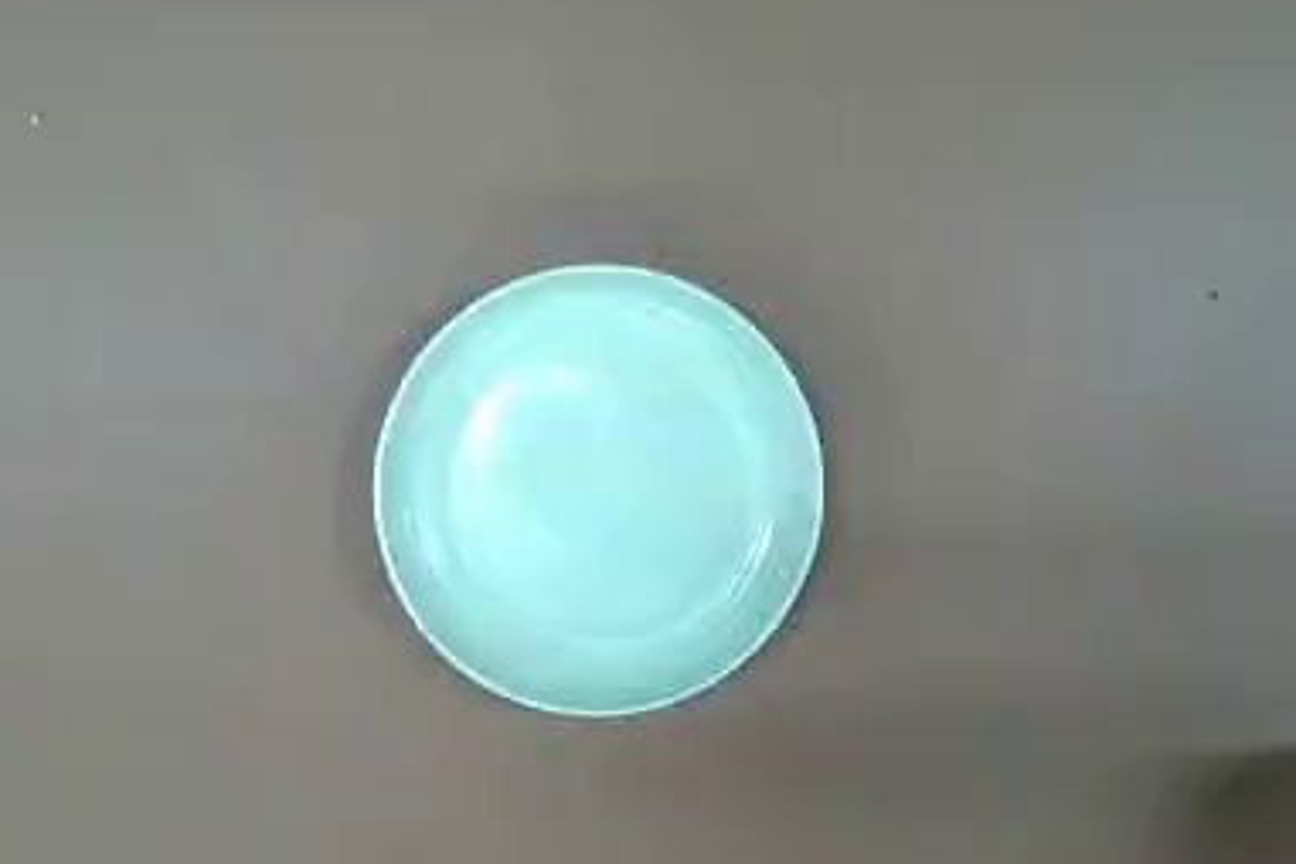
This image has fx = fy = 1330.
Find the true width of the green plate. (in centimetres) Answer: 19.9
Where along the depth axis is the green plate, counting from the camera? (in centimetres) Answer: 59.9
